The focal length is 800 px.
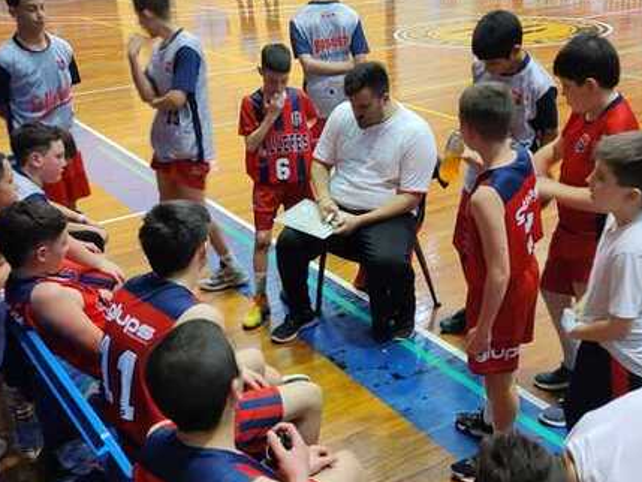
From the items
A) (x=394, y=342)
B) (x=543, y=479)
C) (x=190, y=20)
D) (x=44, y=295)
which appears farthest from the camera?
(x=190, y=20)

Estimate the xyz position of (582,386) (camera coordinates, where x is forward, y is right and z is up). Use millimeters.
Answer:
(2823, 948, -528)

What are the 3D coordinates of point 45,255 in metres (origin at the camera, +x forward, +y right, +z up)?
(3.24, -1.08, -0.06)

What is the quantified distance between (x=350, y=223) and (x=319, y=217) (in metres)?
0.24

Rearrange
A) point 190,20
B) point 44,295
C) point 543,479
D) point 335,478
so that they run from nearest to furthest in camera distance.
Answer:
point 543,479, point 335,478, point 44,295, point 190,20

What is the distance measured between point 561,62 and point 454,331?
5.91 ft

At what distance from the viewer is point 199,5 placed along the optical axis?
2034cm

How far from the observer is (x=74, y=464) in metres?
3.52

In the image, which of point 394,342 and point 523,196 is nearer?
point 523,196

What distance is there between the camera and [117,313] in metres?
2.80

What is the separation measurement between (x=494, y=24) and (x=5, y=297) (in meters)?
2.47

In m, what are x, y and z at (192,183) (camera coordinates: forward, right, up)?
(5.15, -0.81, 0.36)

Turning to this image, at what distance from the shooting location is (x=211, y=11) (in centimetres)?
1903

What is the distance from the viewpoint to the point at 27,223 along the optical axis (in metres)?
3.18

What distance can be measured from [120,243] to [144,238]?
329cm

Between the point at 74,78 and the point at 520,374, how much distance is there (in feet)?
11.5

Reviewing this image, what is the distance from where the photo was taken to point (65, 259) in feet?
12.1

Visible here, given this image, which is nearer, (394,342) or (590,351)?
(590,351)

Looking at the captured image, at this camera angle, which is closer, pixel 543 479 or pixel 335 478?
pixel 543 479

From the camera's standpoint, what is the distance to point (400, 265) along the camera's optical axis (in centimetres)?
428

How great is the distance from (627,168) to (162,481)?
5.43ft

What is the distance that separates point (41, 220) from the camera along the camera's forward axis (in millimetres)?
3195

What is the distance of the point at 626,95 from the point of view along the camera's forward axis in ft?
29.7
